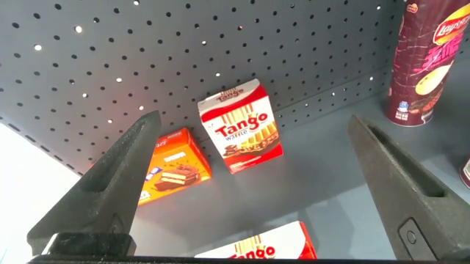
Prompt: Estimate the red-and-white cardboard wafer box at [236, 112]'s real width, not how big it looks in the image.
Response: Maybe 8.8cm.

